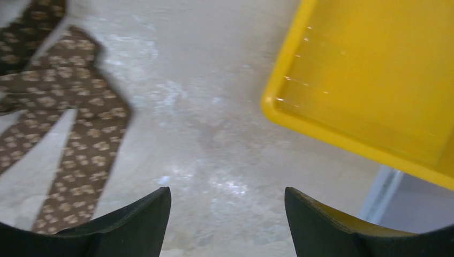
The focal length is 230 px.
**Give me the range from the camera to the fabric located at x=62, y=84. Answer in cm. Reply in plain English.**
Depth: 26.1cm.

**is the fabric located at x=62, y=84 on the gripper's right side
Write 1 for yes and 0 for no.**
0

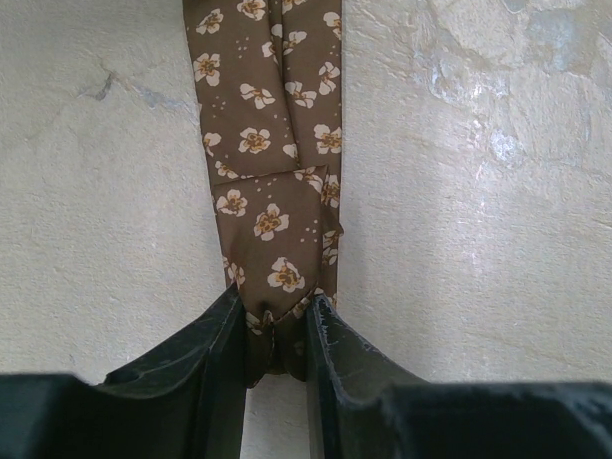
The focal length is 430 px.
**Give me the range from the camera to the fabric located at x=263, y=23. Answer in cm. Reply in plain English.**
Depth: 15.1cm.

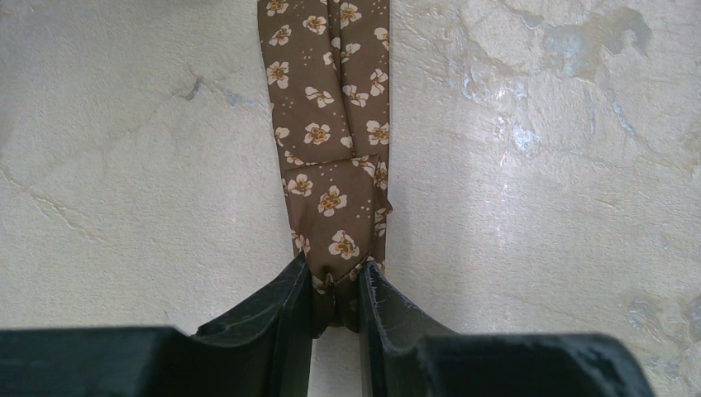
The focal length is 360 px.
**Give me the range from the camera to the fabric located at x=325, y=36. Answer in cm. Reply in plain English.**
Depth: 15.1cm.

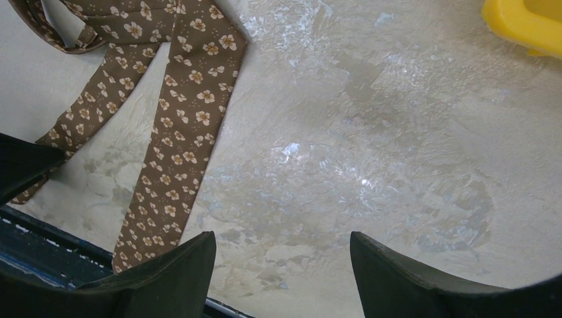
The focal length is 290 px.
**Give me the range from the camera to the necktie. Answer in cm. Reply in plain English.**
Depth: 22.8cm.

